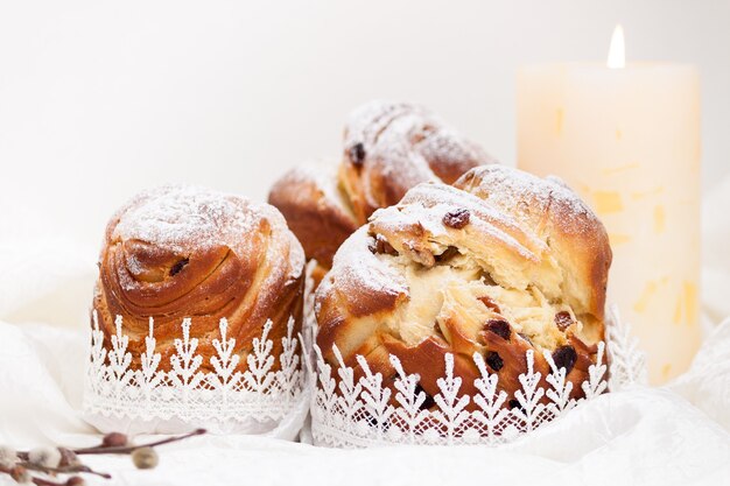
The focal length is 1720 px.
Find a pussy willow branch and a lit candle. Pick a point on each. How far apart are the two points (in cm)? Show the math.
Pussy willow branch: at (137, 445), depth ≈ 58.0 cm
Lit candle: at (629, 183), depth ≈ 74.7 cm
Offset across the image ≈ 21.3 cm
Depth offset = 74.7 − 58.0 = 16.7 cm
Total distance = √(offset across the image² + depth offset²) = √(21.3² + 16.7²) = 27.1 cm
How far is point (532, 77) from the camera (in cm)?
77.2
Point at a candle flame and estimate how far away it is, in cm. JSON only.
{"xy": [617, 49], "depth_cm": 76.8}
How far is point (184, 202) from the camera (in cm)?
66.5
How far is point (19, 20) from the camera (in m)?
0.866
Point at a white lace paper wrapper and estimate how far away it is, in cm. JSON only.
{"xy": [451, 414], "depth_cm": 62.7}
